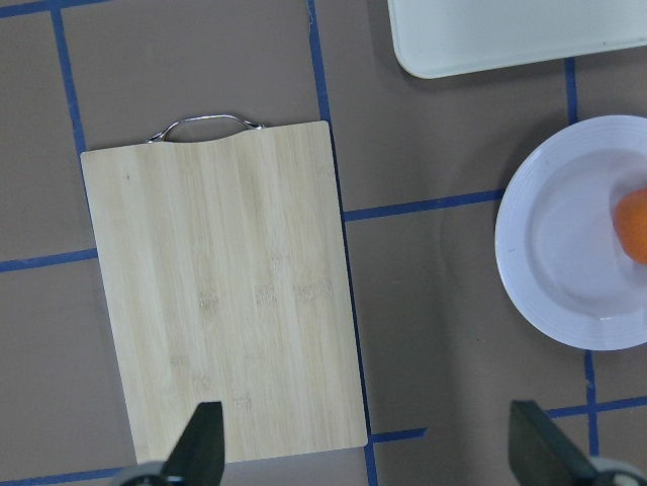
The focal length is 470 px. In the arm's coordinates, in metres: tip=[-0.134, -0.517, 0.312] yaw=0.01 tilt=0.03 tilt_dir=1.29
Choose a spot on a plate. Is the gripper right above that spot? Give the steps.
Plate: pixel (569, 277)
Spot straight below the gripper: (338, 276)
Offset right in the image ≈ 0.231 m
Offset up in the image ≈ -0.005 m
Image right, in the arm's axes = (cos(yaw), sin(yaw)) = (cos(0.01), sin(0.01)) = (1.000, 0.010)
Image up, in the arm's axes = (-sin(yaw), cos(yaw)) = (-0.010, 1.000)
Move = offset right * image right + offset up * image up = 0.231 * (1.000, 0.010) + (-0.005) * (-0.010, 1.000) = (0.231, -0.003) m
New position = tip + move = (-0.134, -0.517) + (0.231, -0.003) = (0.097, -0.520) m
Length of the move = sqrt(0.231^2 + (-0.003)^2) = 0.231 m
Lined up (within 0.02 m)? 0.231 >= 0.02, so no
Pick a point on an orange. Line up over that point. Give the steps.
Orange: pixel (630, 215)
Spot straight below the gripper: (338, 276)
Offset right in the image ≈ 0.266 m
Offset up in the image ≈ 0.057 m
Image right, in the arm's axes = (cos(yaw), sin(yaw)) = (cos(0.01), sin(0.01)) = (1.000, 0.010)
Image up, in the arm's axes = (-sin(yaw), cos(yaw)) = (-0.010, 1.000)
Move = offset right * image right + offset up * image up = 0.266 * (1.000, 0.010) + 0.057 * (-0.010, 1.000) = (0.265, 0.060) m
New position = tip + move = (-0.134, -0.517) + (0.265, 0.060) = (0.131, -0.457) m
Length of the move = sqrt(0.265^2 + 0.060^2) = 0.272 m
Lined up before the move (within 0.02 m)? 0.272 >= 0.02, so no
